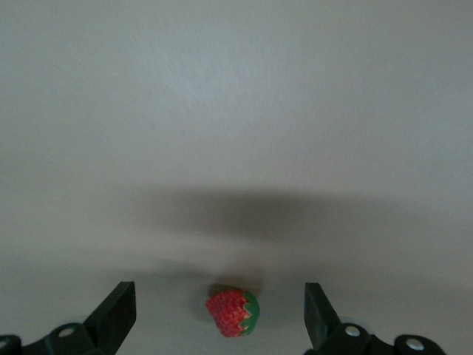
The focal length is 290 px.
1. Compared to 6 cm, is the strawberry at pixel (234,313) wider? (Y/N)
N.
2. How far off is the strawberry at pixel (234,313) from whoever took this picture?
0.197 m.
